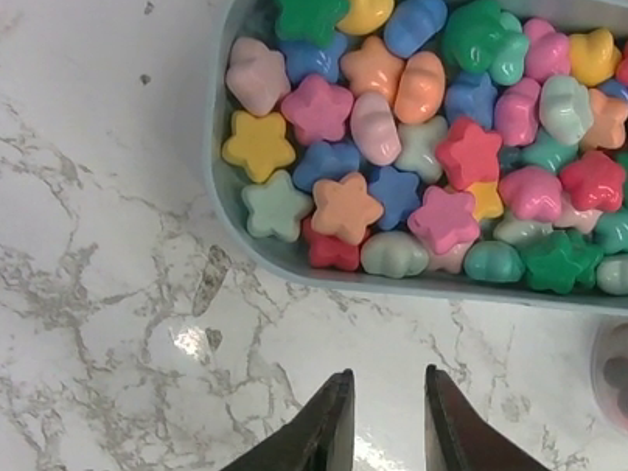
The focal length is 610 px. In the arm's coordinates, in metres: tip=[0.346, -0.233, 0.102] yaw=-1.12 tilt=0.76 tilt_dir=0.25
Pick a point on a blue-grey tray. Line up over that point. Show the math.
Blue-grey tray: pixel (513, 294)
Where the gripper would land: (346, 324)
Gap right in the image ≈ 0.054 m
Gap up in the image ≈ 0.014 m
Image right, in the arm's axes = (cos(yaw), sin(yaw)) = (cos(-1.12), sin(-1.12)) = (0.436, -0.900)
Image up, in the arm's axes = (-sin(yaw), cos(yaw)) = (0.900, 0.436)
Move = gap right × image right + gap up × image up = 0.054 × (0.436, -0.900) + 0.014 × (0.900, 0.436) = (0.036, -0.042) m
Target = tip + move = (0.346, -0.233) + (0.036, -0.042) = (0.382, -0.275) m
Distance to move = √(0.036² + (-0.042)²) = 0.055 m
Lined up before the move (within 0.02 m)? 0.055 ≥ 0.02, so no
